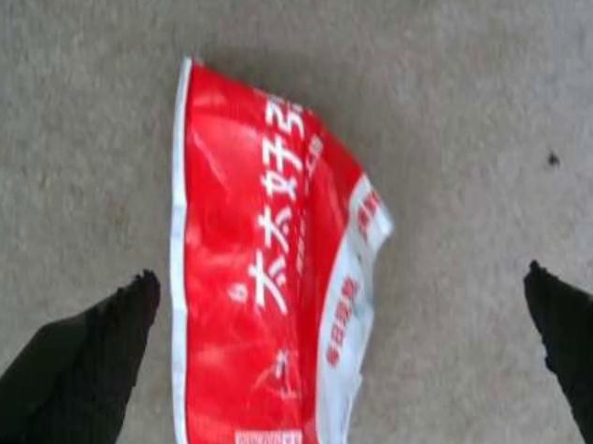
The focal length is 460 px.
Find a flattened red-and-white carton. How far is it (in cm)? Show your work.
Position in the image: (269, 279)
Edges: (169, 262), (373, 271)
Size in pixels = √((373 - 169)² + (271 - 262)²) = 204 px
Physical size ≈ 9.7 cm
Distance from the camera = focal length × physical size / size in pixels = 460 × 9.7 / 204 = 21.9 cm
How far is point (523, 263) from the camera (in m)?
0.273
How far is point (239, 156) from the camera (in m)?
0.203
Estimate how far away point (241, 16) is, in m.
0.203
